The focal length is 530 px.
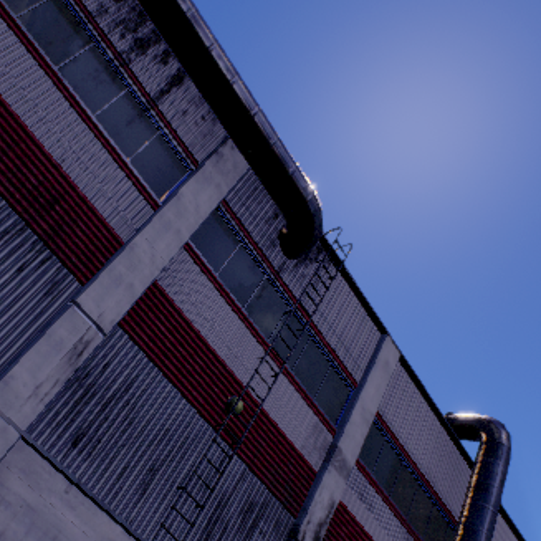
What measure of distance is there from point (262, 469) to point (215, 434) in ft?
5.66

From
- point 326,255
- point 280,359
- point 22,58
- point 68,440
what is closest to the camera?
point 68,440

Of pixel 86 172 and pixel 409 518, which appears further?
pixel 409 518

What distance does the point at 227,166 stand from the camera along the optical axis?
14.0 m

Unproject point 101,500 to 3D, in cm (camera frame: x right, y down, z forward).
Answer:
(-326, 444, 938)

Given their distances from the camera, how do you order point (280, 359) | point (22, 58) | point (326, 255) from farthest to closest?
point (326, 255) > point (280, 359) > point (22, 58)

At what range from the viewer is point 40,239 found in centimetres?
989

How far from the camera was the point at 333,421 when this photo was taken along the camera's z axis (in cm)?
1526

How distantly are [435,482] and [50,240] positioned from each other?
1513 cm

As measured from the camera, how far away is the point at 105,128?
11852 mm

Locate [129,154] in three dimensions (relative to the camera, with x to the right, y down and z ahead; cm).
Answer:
(-325, -257, 1218)

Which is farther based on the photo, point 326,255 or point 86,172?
point 326,255

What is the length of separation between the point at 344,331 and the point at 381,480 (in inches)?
188

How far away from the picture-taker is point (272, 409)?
13.4 meters

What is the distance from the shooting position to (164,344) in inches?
449

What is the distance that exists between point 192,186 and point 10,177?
14.3 feet

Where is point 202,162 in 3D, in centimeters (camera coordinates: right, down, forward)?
(-175, -257, 1342)

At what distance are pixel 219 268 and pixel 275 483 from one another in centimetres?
559

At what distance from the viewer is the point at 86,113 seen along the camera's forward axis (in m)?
11.4

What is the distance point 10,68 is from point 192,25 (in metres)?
4.12

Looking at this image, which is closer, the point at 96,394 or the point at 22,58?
the point at 96,394

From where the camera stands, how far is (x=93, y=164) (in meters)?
11.2

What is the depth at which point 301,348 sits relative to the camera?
15.0m
